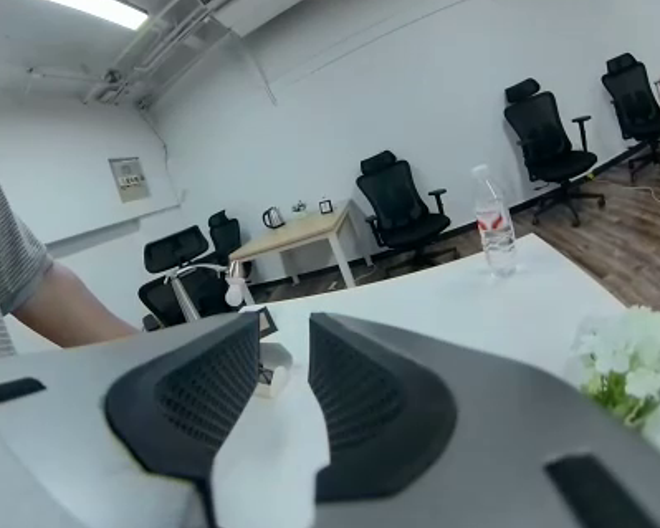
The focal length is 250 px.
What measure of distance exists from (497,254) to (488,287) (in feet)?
0.226

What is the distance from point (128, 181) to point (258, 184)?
1.594 meters

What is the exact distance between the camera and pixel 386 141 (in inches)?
88.27

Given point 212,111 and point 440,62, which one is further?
point 212,111

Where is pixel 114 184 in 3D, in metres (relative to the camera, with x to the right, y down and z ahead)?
(-2.358, -0.755, 2.032)

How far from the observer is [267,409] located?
1.413ft

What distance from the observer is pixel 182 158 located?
2.708 metres

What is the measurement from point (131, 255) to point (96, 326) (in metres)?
2.721

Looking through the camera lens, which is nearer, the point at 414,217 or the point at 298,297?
the point at 414,217

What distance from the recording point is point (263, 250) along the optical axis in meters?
1.866

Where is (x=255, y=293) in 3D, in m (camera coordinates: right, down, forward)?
(-0.915, 0.398, 3.118)

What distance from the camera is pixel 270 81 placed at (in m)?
2.138

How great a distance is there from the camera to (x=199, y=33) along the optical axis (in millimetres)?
1861

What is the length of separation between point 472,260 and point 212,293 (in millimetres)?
1265

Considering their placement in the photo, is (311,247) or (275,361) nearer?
(275,361)

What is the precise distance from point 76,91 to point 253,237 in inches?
110.55

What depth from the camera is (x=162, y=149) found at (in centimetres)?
272.3

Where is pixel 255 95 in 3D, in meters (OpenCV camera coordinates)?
(-0.766, -1.818, 2.219)

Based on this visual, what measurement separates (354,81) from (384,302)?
2.303 meters

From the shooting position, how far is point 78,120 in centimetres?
154.0

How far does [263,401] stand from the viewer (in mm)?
453
